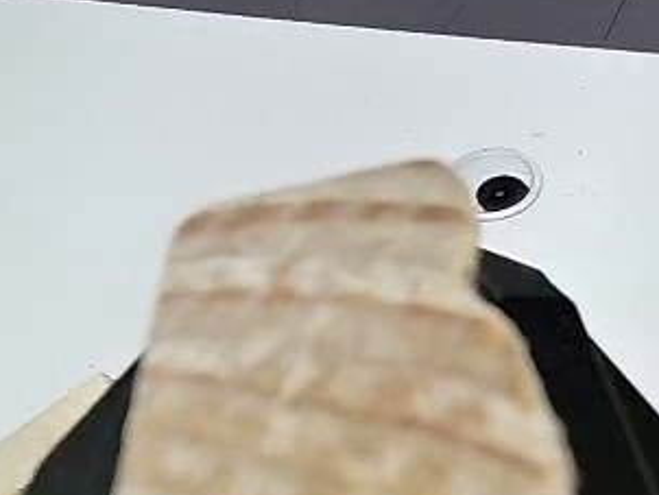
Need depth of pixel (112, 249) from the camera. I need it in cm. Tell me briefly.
The distance from the camera to pixel (112, 249) is 38.6cm.
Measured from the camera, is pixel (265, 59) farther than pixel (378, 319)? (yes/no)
yes
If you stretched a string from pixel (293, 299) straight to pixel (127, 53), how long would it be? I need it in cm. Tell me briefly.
The actual distance between pixel (293, 299) and pixel (127, 53) is close to 49.5cm.
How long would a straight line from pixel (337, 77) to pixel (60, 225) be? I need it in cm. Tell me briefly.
Measured in 3D, the distance from pixel (337, 77) to pixel (60, 225) is 19.2cm.
